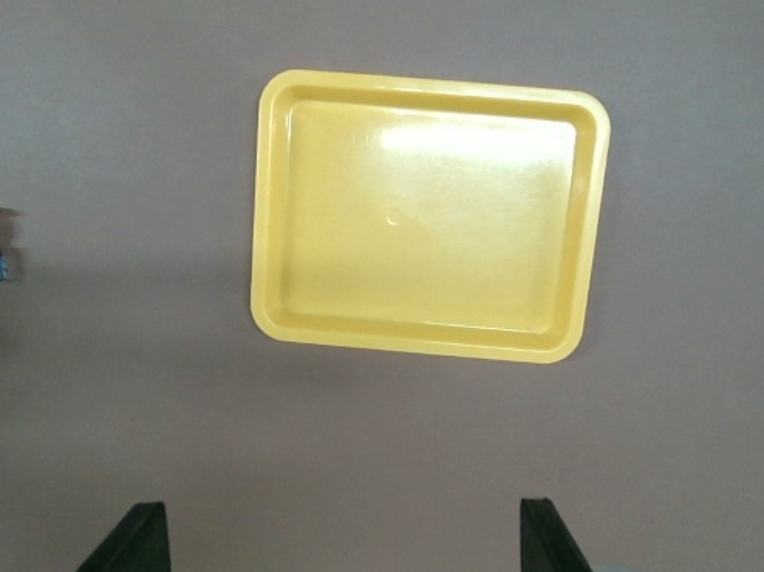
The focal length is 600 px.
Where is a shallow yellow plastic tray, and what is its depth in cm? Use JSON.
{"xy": [427, 217], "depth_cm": 60.7}
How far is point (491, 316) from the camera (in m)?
0.621
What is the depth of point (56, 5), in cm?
58.8
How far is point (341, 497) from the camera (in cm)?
66.1
